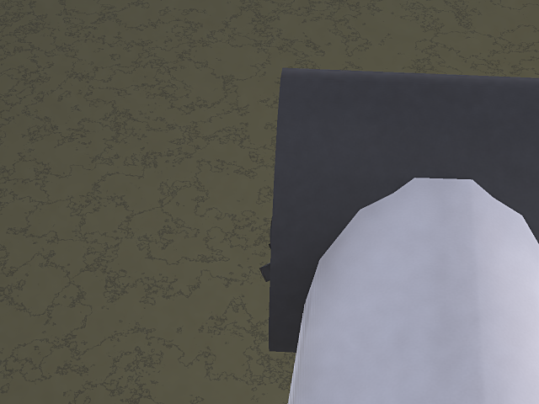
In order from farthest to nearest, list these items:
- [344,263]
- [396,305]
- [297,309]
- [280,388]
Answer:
[280,388] > [297,309] > [344,263] > [396,305]

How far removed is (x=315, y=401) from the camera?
248 mm

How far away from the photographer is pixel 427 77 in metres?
0.345

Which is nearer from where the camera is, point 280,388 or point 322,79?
point 322,79

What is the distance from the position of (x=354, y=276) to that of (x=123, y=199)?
5.446ft

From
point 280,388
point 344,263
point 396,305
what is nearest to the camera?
point 396,305

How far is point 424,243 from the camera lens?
0.913 feet

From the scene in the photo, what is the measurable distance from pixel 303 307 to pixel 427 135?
71mm

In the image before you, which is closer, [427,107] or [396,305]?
[396,305]

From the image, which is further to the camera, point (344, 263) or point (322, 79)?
point (322, 79)

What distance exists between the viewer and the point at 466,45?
2338 mm

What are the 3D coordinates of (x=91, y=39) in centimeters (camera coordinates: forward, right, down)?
(233.8, -44.3, -40.5)

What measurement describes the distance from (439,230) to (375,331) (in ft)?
0.151

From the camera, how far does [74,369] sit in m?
1.590

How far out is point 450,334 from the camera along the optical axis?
0.809 feet

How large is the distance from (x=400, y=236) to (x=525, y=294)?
4.0cm

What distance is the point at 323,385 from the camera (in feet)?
0.820

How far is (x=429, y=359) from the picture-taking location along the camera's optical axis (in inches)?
9.40

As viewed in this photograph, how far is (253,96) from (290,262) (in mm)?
1881

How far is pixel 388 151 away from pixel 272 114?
5.970 feet

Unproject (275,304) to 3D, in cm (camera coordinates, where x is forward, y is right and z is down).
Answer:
(31.7, 0.2, 3.4)

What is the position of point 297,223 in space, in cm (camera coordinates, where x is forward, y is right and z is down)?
(30.7, 0.9, 0.7)

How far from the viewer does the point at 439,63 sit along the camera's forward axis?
2277 millimetres
